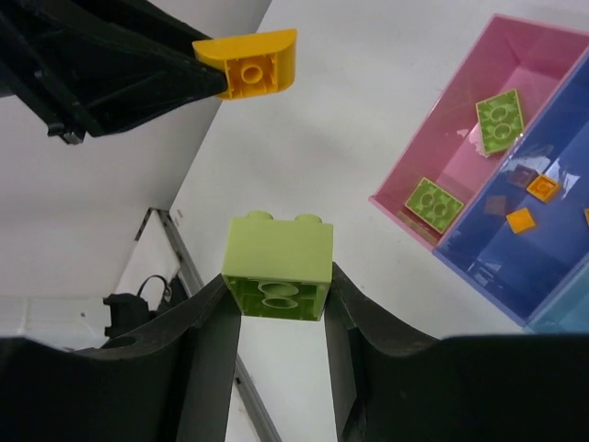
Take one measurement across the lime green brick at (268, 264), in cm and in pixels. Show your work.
Real span ≈ 3.3 cm
Endpoints: (223, 262), (332, 269)
Apparent span = √((332 - 223)² + (269 - 262)²) = 109 px
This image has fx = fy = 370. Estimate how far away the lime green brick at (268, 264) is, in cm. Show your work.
Depth = focal length · real span / apparent span = 370 · 3.3 / 109 = 11.2 cm
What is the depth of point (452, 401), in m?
0.034
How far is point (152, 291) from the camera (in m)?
0.746
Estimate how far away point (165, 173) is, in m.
0.801
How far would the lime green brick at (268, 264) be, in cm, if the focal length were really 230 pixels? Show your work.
Depth = focal length · real span / apparent span = 230 · 3.3 / 109 = 7.0 cm
